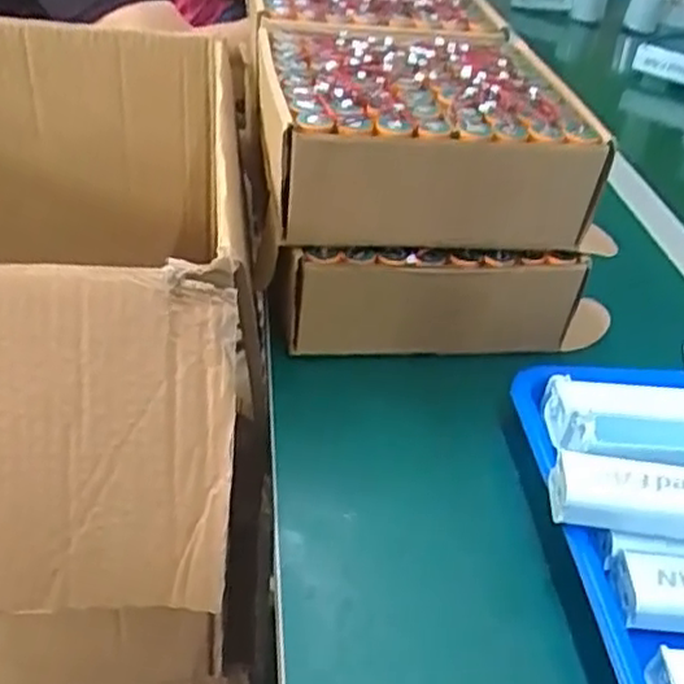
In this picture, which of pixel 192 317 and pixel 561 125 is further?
pixel 561 125

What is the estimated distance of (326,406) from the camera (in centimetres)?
48.1

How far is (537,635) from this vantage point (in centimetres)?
38.0

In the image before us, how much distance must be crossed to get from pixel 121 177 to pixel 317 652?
54.7cm

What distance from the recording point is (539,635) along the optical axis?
1.247ft

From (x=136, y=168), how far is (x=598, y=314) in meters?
0.47

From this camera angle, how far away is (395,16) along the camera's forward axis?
1.952ft

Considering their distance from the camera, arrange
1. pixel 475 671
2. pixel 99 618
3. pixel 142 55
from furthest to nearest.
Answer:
1. pixel 142 55
2. pixel 99 618
3. pixel 475 671

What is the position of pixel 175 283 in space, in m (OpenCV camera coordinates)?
(-0.083, -0.029, 0.388)

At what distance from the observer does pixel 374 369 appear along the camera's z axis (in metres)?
0.52

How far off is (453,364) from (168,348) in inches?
8.74

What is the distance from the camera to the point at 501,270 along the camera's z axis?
49.0 centimetres

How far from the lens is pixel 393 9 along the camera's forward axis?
0.61m

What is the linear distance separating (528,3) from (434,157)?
2.879 feet

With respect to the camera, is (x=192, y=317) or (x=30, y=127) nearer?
(x=192, y=317)

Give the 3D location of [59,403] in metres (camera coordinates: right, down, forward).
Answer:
(-0.141, 0.031, 0.383)

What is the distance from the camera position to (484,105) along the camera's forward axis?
18.32 inches

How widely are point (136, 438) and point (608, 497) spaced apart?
0.23 meters

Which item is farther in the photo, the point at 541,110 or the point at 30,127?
the point at 30,127

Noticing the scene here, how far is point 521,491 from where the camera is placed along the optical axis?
0.45 metres

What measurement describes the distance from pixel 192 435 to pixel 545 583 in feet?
0.66

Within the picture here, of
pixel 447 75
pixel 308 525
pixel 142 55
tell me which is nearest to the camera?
pixel 308 525

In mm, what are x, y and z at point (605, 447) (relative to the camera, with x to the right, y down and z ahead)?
(132, 53, 388)
